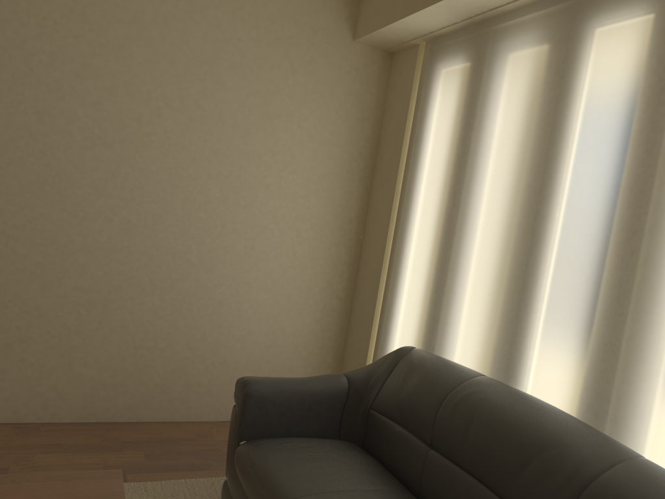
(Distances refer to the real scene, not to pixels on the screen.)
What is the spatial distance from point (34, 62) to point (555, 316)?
9.57 ft

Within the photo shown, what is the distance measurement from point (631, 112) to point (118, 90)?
262 cm

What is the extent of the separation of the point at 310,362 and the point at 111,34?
239 centimetres

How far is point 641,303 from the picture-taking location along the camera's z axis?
6.57 ft

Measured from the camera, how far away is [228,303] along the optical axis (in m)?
3.70

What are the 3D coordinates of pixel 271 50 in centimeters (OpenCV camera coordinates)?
(-38, -124, 360)

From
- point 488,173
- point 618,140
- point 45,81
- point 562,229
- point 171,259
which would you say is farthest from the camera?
point 171,259

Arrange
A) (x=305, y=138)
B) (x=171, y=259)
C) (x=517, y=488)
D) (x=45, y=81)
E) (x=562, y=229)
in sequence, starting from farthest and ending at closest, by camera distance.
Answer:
(x=305, y=138), (x=171, y=259), (x=45, y=81), (x=562, y=229), (x=517, y=488)

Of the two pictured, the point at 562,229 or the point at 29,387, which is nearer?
the point at 562,229

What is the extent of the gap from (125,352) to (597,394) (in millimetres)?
2617

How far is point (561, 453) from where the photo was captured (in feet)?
5.92

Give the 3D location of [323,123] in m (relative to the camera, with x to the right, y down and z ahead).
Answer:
(-0.06, -0.83, 3.80)

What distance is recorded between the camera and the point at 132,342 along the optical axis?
11.5ft

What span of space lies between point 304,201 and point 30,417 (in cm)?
208

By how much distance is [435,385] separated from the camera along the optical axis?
95.0 inches

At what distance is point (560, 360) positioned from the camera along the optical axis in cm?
230

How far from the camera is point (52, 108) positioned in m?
3.16

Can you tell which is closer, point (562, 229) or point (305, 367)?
point (562, 229)

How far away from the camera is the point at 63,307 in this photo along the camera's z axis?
10.9ft

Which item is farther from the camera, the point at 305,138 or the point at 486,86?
the point at 305,138

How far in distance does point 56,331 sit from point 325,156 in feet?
6.41

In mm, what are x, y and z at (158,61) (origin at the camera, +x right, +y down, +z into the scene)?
(-1009, -1092, 3345)

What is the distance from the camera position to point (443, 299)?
3.05 m
